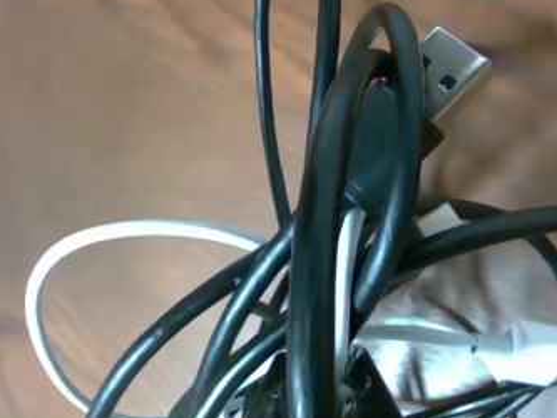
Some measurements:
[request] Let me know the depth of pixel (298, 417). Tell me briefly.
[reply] In this image, the depth of pixel (298, 417) is roughly 2.8 inches.
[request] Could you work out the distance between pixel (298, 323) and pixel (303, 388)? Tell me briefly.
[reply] The 3D distance between pixel (298, 323) and pixel (303, 388) comes to 0.3 inches.
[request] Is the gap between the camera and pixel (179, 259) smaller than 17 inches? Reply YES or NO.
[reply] YES.
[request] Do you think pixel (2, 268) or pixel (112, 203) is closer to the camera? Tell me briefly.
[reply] For pixel (2, 268) versus pixel (112, 203), closer to the camera is pixel (112, 203).
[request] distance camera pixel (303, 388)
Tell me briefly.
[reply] The camera sees pixel (303, 388) at a depth of 2.9 inches.
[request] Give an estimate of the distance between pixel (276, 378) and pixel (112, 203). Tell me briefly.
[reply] The Euclidean distance from pixel (276, 378) to pixel (112, 203) measures 8.7 inches.
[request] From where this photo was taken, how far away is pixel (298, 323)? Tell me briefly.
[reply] The camera is separated from pixel (298, 323) by 3.0 inches.
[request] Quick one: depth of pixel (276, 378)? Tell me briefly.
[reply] Measured from the camera, pixel (276, 378) is 3.2 inches away.
